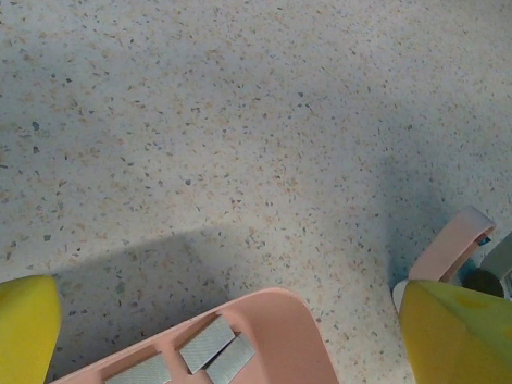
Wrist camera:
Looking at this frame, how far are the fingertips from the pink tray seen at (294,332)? 111 mm
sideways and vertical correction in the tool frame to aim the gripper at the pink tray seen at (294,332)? Right 29 mm / down 87 mm
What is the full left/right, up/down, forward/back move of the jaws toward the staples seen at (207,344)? Left 10 mm / down 96 mm / forward 63 mm
